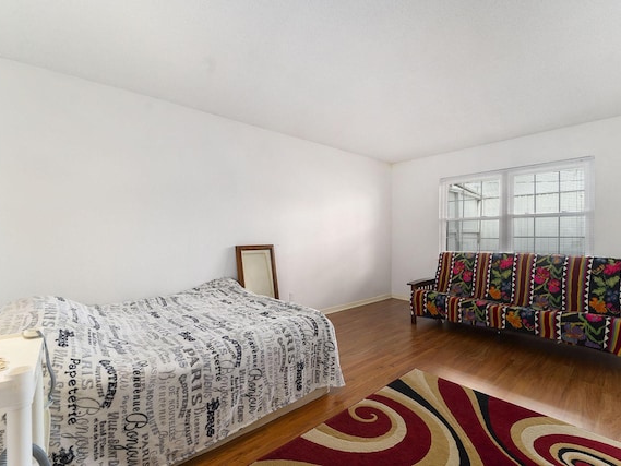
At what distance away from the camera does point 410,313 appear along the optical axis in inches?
164

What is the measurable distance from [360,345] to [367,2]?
285cm

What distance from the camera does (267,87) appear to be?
263 cm

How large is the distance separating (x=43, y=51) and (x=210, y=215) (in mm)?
1800

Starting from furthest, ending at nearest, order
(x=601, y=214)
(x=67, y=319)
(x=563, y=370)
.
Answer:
(x=601, y=214) > (x=563, y=370) > (x=67, y=319)

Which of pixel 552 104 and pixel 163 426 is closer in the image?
pixel 163 426

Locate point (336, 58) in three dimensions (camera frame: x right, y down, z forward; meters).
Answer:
(0.19, -1.29, 2.19)

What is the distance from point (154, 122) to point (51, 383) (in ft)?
7.86

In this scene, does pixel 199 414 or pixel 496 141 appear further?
pixel 496 141

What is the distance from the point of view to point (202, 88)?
264 centimetres

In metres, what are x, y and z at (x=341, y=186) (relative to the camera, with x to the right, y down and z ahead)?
(0.46, -0.72, 4.56)

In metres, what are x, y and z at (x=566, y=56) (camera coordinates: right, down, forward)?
(1.85, -1.28, 2.22)

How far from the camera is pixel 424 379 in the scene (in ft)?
7.87

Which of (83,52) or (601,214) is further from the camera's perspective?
(601,214)

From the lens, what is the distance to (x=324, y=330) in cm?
222

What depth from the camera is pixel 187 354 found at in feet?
5.22

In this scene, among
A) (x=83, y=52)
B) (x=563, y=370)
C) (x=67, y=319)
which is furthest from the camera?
(x=563, y=370)

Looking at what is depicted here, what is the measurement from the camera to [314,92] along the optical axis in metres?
2.72

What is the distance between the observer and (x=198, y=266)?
3.09 meters

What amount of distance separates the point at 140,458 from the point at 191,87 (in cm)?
271

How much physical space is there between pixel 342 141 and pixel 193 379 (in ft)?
11.5

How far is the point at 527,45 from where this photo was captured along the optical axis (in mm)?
2083

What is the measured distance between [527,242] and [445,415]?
125 inches
